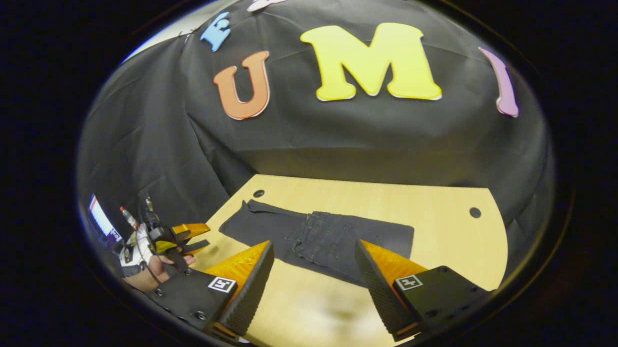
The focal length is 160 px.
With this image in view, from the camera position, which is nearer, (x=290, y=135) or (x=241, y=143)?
(x=290, y=135)

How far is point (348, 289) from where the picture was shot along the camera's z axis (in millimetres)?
243

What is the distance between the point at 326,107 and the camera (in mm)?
415

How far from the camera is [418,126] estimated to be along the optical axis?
0.339 m

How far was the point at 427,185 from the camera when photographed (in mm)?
444

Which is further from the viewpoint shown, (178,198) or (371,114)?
(178,198)

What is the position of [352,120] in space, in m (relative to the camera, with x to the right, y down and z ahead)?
(0.120, -0.168, 0.410)

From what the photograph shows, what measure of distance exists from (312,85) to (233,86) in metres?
0.324

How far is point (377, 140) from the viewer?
16.47 inches

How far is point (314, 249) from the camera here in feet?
1.071

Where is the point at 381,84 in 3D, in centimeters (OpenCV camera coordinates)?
(18.0, -25.9, 31.5)

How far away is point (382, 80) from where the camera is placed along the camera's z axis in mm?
306

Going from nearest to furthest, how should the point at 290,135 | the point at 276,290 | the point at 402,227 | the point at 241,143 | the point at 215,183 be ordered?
the point at 276,290
the point at 402,227
the point at 290,135
the point at 241,143
the point at 215,183

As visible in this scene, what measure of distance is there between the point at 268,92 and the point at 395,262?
1.832 feet

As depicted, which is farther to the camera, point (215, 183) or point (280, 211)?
point (215, 183)

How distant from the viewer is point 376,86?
1.061 feet

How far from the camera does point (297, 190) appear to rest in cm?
61.2

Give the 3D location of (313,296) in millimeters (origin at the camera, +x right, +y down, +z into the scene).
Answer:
(8, 295, 243)

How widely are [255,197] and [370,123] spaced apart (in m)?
0.525

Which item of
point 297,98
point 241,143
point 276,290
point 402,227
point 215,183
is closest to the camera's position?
point 276,290

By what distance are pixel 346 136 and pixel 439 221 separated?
0.400 m

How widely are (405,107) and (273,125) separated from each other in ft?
1.381

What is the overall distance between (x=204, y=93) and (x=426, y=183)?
39.47 inches
